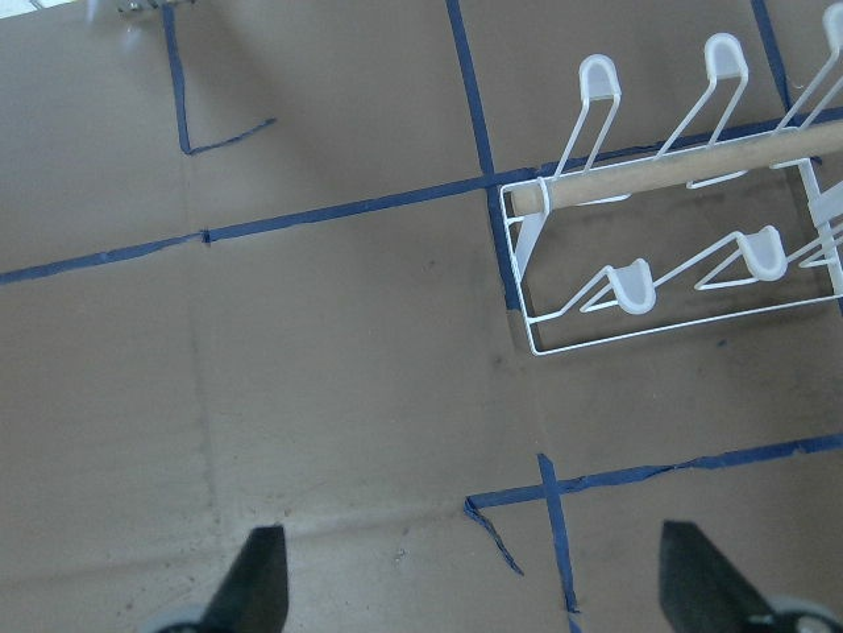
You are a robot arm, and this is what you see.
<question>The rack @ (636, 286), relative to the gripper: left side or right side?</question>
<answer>Right</answer>
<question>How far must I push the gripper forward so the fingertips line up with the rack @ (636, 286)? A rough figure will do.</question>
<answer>Roughly 15 centimetres</answer>
